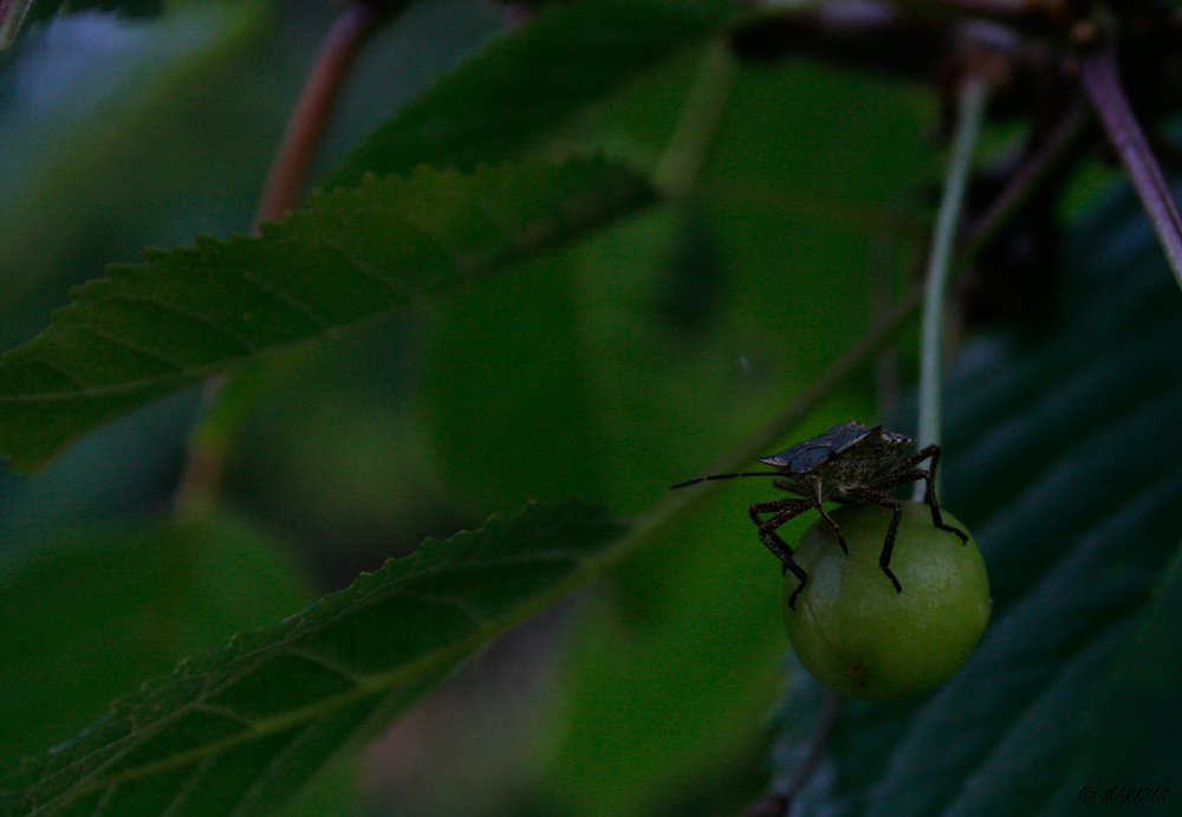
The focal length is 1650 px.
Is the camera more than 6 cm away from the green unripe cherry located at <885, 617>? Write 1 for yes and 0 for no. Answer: 1
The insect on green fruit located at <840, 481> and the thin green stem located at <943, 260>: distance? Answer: Around 3.2 cm.
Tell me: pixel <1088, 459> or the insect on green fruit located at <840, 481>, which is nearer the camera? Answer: The nearer one is the insect on green fruit located at <840, 481>.
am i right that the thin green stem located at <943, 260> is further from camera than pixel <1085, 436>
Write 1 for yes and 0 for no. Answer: 0
